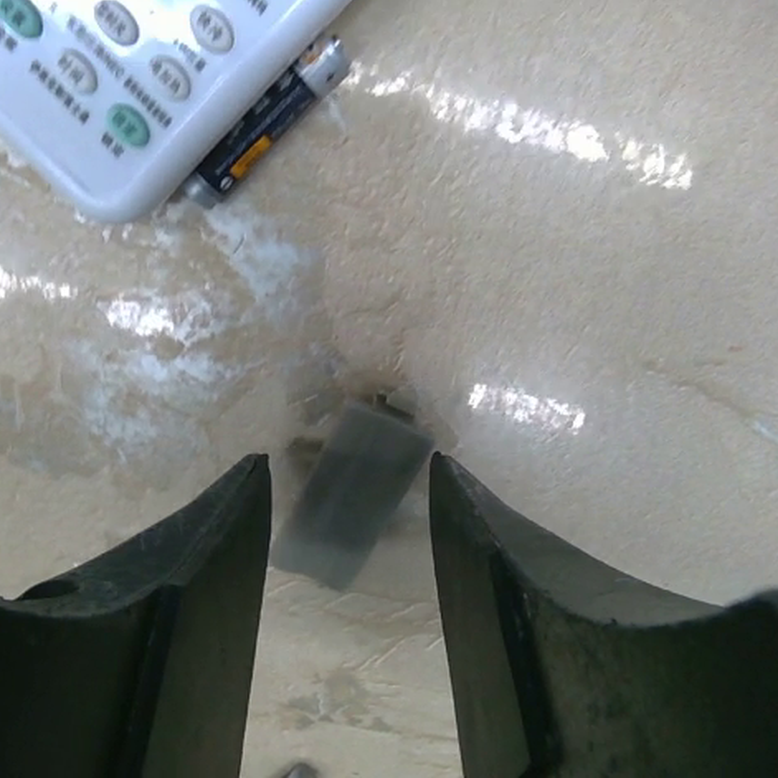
Teleop here, how wide is the small flat grey lid at (351, 498) so I can set the jaws? Use inches. 1.0 in
How far does the camera sit from the small flat grey lid at (351, 498)? Use inches. 6.6 in
